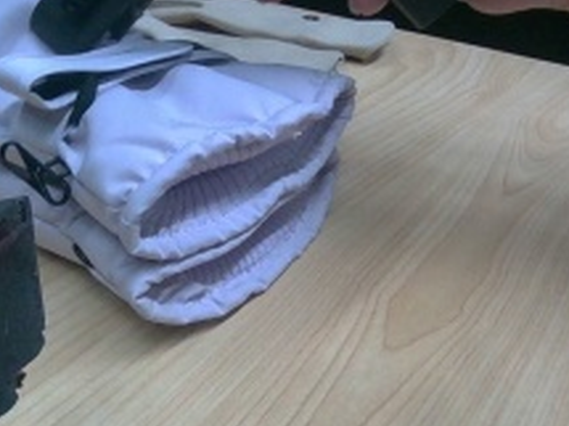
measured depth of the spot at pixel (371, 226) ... 24.4 cm
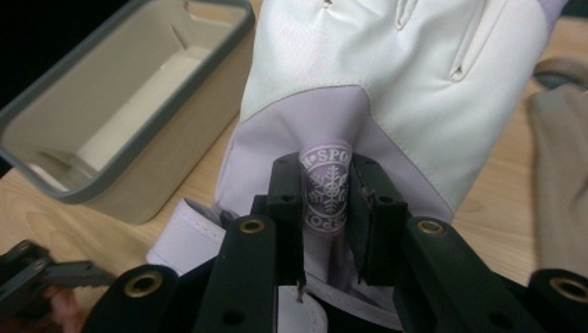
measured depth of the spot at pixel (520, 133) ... 26.8 cm
